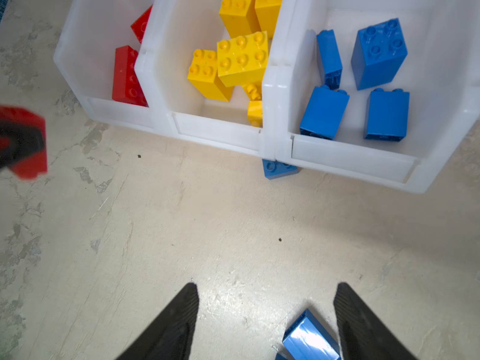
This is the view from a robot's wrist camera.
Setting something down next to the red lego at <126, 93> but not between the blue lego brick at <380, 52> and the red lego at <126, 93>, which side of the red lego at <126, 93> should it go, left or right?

left

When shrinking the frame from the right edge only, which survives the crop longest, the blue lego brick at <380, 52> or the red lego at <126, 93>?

the red lego

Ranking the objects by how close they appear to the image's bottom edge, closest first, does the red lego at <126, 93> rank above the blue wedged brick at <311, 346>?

no

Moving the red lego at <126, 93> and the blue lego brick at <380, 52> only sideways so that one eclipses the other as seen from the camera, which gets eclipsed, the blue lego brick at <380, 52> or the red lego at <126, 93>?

the red lego

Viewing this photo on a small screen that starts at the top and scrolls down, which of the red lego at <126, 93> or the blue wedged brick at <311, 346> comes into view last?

the blue wedged brick

